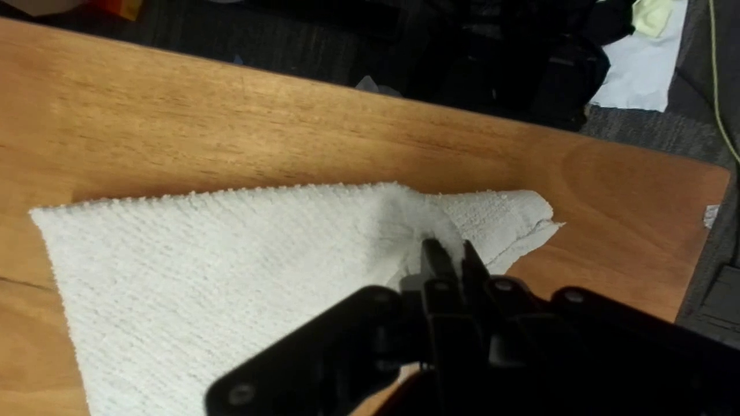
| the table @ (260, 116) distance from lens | 8.8 inches. |
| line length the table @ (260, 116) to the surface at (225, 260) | 3.0 inches. |
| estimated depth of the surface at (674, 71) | 41.5 inches. |
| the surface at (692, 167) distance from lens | 8.5 inches. |
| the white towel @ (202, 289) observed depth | 8.7 inches. |
